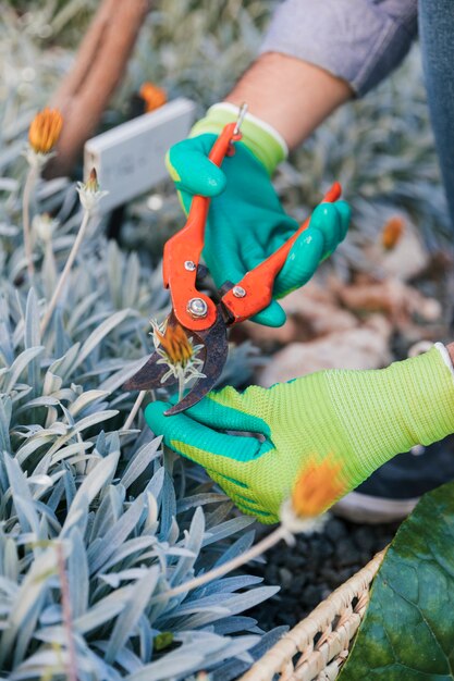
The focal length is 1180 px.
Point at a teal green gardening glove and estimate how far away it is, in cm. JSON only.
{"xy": [249, 208], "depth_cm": 82.9}
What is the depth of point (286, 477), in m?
0.693
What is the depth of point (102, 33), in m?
0.993
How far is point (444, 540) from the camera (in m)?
0.742
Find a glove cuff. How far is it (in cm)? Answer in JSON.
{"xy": [249, 132], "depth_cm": 85.6}
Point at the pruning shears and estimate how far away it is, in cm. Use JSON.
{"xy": [200, 304], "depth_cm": 71.0}
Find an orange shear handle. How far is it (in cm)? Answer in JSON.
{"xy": [193, 249], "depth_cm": 74.2}
